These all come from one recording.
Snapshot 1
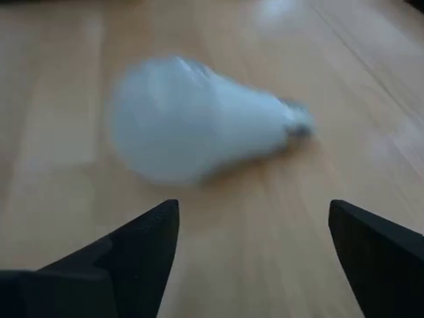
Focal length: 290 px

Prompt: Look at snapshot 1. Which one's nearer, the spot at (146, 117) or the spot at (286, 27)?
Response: the spot at (146, 117)

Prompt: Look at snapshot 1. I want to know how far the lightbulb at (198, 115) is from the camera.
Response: approximately 5.1 in

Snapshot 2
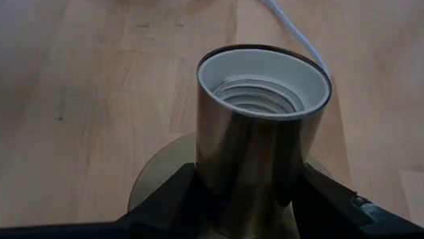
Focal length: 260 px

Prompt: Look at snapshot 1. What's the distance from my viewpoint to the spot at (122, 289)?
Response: approximately 2.6 in

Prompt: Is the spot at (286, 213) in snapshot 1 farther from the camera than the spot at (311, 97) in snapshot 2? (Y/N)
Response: Y

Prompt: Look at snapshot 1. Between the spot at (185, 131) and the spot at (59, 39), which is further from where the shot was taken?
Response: the spot at (59, 39)

